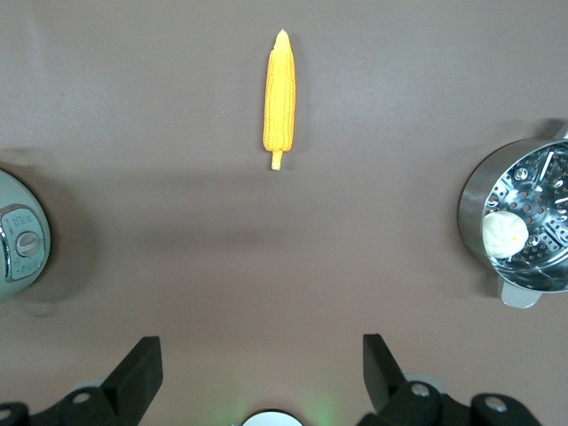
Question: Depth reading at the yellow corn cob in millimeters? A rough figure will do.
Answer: 521 mm

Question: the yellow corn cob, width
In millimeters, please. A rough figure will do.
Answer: 45 mm

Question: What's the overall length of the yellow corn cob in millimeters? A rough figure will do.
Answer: 210 mm

